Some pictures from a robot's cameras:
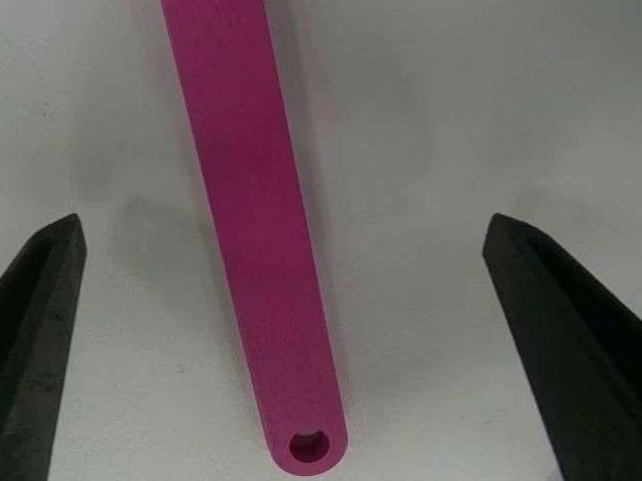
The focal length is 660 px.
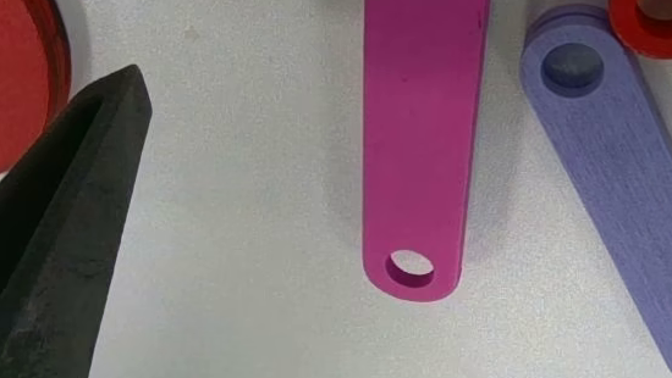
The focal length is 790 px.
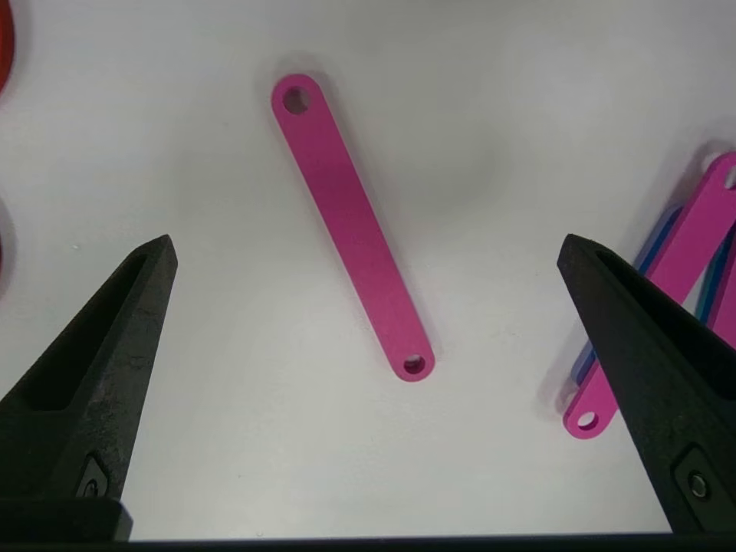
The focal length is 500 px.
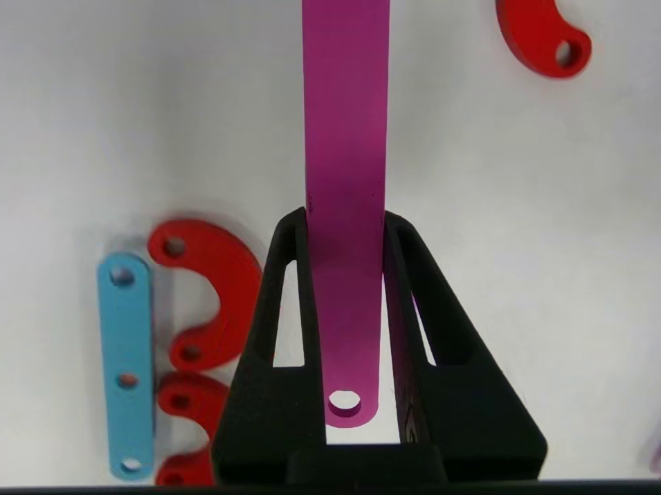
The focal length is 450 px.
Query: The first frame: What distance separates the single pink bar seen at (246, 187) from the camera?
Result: 12.9 centimetres
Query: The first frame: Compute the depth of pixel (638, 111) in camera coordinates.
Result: 14.6 centimetres
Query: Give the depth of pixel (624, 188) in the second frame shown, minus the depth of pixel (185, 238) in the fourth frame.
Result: -3.7 centimetres
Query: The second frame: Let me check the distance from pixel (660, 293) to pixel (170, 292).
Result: 11.6 centimetres
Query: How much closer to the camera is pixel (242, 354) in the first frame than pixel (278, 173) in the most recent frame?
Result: 3.5 centimetres
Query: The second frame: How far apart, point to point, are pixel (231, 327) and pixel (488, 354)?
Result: 6.4 centimetres
